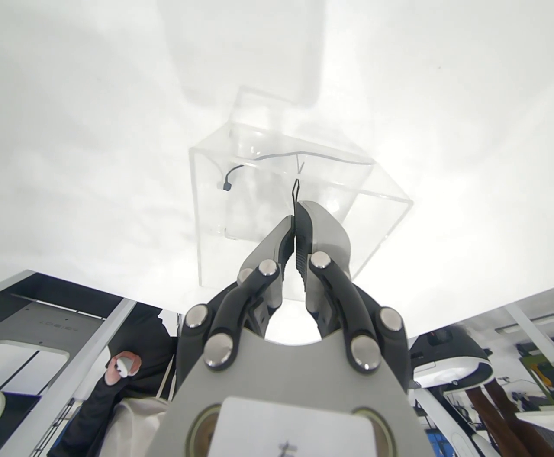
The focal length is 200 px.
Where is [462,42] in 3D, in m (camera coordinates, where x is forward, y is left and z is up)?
(0.081, -0.071, 0.072)

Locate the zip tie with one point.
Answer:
(303, 154)

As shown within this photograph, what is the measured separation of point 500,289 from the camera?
0.195 metres

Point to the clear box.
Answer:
(216,243)

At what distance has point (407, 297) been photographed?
0.209 metres

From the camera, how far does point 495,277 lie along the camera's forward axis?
0.184 m

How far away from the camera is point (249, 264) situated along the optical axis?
0.287ft

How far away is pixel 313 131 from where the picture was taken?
0.346ft

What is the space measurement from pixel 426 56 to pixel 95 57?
0.149 m

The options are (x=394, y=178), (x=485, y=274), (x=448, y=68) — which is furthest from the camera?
(x=485, y=274)

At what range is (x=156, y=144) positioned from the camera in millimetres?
112

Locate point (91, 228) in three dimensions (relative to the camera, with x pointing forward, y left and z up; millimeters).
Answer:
(155, 163, -12)

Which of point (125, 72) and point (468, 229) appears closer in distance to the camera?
point (125, 72)

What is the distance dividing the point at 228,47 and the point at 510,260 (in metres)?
0.259

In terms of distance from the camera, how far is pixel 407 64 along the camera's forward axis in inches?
3.40

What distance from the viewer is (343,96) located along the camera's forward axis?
9.5 cm

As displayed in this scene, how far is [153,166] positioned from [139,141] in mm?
16

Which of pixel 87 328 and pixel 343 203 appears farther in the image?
pixel 87 328

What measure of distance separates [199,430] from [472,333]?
253.5cm
